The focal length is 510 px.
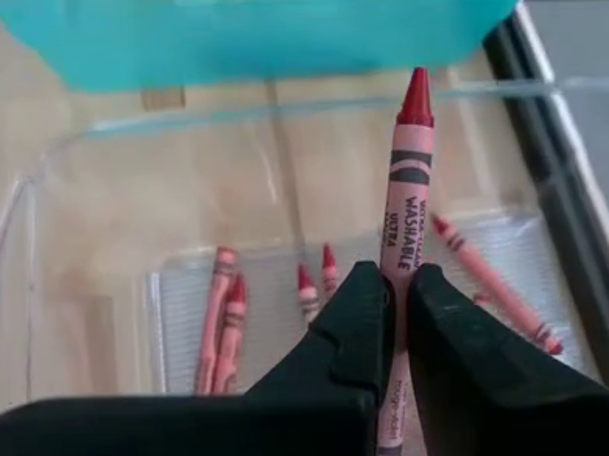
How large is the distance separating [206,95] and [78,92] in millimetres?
65

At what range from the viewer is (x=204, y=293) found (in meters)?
0.245

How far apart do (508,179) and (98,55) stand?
22.1cm

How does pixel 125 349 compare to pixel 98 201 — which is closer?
pixel 125 349

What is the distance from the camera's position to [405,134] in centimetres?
9.9

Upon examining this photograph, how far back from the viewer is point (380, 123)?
283 mm

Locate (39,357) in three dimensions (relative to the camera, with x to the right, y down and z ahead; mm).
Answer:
(-113, 56, 232)

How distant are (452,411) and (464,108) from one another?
0.251 metres

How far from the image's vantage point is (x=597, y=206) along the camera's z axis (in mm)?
257

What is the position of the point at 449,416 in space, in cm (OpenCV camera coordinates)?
(2.2, 2.8, 7.4)

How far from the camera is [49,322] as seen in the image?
0.777 ft

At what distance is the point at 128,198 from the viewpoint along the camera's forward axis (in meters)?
0.259

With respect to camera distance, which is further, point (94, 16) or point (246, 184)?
point (246, 184)

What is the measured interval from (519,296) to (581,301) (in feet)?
0.108

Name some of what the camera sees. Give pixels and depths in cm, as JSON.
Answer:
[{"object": "red crayon", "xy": [404, 182], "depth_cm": 9.8}, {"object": "teal bin", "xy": [254, 10], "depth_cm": 22.7}]

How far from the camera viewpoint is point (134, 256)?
24.9cm

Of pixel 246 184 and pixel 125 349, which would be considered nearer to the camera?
pixel 125 349

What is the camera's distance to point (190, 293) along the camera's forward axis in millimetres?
245
